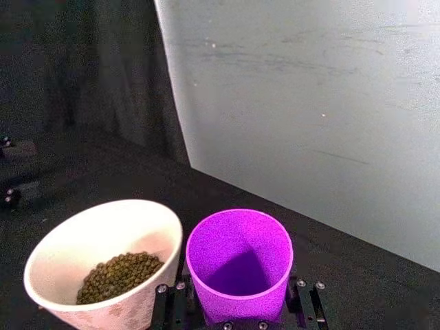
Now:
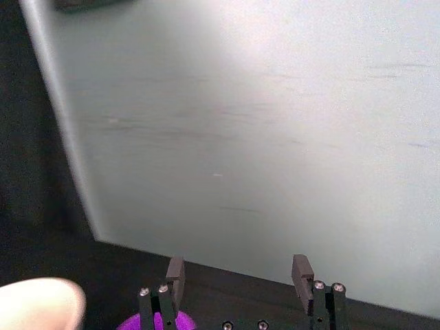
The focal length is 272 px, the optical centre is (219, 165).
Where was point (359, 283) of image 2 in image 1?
out of view
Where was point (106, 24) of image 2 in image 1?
out of view
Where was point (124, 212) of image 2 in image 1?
[216, 142]
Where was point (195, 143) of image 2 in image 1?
[301, 75]
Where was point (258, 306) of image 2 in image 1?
[358, 269]
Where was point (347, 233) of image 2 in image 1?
out of view
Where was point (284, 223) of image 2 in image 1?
[394, 180]
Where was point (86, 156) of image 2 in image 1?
[185, 83]
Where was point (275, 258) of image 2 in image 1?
[372, 216]
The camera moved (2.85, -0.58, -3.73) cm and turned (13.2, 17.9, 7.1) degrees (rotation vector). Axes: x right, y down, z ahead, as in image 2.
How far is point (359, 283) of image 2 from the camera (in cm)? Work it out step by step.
In image 1: out of view, so can't triangulate
Depth by eye ≈ 64.7 cm
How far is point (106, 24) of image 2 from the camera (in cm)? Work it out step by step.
In image 1: out of view, so can't triangulate
Depth by eye ≈ 70.3 cm
